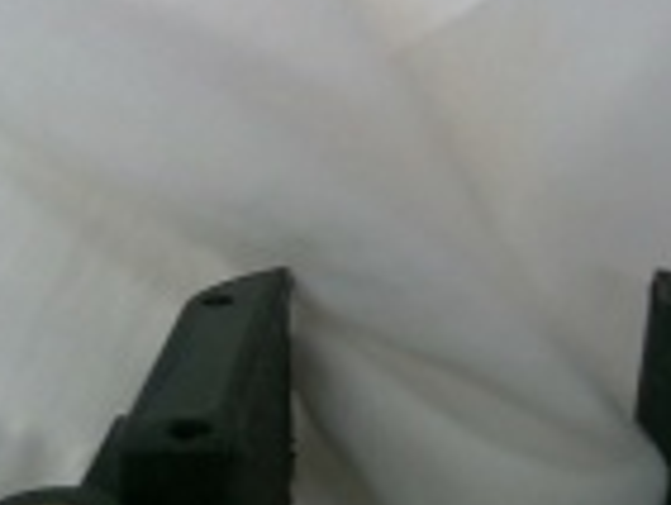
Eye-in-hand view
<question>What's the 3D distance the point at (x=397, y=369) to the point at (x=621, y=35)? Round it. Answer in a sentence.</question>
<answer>The point at (x=397, y=369) and the point at (x=621, y=35) sit about 6 cm from each other.</answer>
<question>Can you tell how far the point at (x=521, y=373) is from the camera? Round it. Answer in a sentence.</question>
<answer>The point at (x=521, y=373) appears at a camera distance of 11 cm.</answer>
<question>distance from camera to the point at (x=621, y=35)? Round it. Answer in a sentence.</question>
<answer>Relative to the camera, the point at (x=621, y=35) sits at a depth of 14 cm.</answer>
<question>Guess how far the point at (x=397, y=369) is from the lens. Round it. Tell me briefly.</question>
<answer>The point at (x=397, y=369) sits 11 cm from the camera.</answer>
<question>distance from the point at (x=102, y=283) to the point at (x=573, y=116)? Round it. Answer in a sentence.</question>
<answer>The distance from the point at (x=102, y=283) to the point at (x=573, y=116) is 6 cm.</answer>
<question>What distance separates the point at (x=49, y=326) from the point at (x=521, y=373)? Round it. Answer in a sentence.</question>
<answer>In the real scene, the point at (x=49, y=326) and the point at (x=521, y=373) are separated by 5 cm, point to point.</answer>
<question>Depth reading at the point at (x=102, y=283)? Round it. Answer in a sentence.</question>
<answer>From the look of it, the point at (x=102, y=283) is 13 cm from the camera.</answer>
